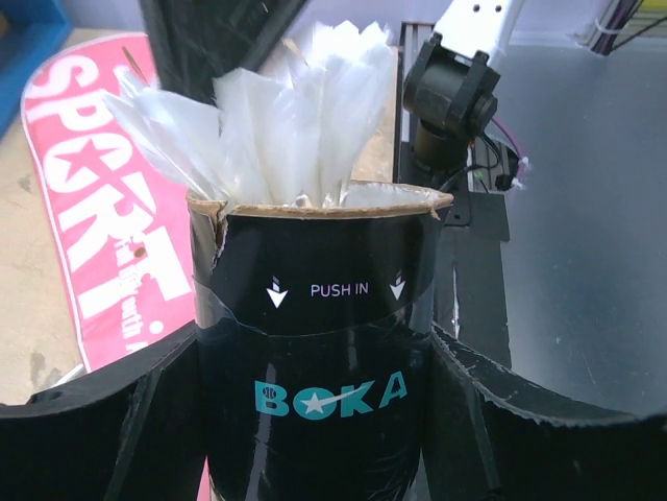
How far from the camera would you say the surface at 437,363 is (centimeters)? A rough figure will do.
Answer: Approximately 10 cm.
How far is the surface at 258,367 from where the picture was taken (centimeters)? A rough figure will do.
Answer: Maybe 9 cm.
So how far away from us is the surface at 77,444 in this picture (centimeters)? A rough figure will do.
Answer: Its depth is about 6 cm.
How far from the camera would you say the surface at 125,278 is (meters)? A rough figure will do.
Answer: Maybe 0.39 m.
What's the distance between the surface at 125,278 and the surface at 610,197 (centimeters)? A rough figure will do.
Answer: 54 cm or so.
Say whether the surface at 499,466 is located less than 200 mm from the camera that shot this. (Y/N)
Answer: Y
